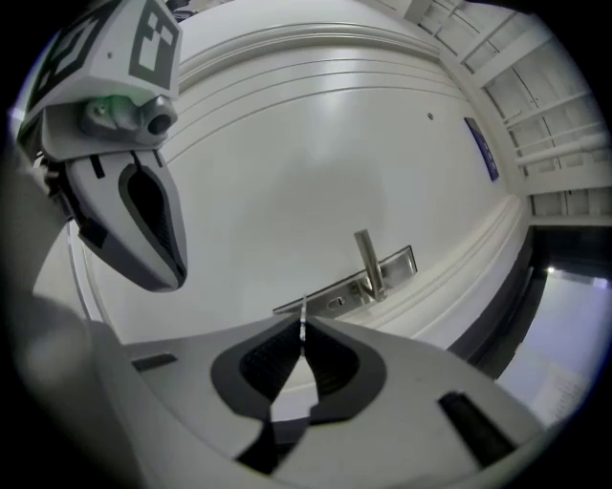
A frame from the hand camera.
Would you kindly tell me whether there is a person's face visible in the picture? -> No, there is no person's face visible in the picture.
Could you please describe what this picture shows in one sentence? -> A fisheye view shows a grey robotic gripper in front of a white door with a metal lever handle on a long plate.
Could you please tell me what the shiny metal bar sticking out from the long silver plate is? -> A door handle
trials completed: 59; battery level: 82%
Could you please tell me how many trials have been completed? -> 59 trials
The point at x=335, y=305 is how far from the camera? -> roughly 27.5cm
